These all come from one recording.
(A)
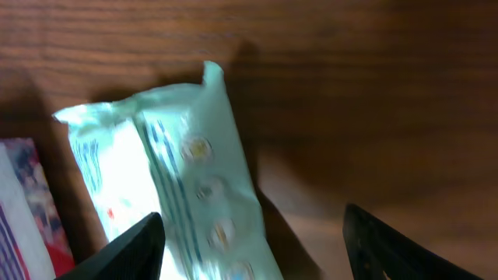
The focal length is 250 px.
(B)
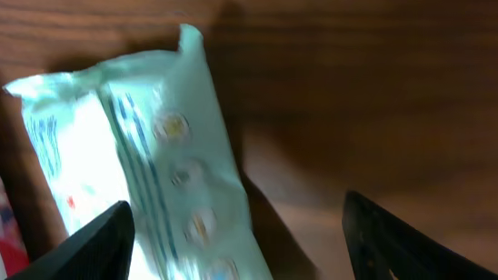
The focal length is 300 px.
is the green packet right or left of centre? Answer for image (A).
left

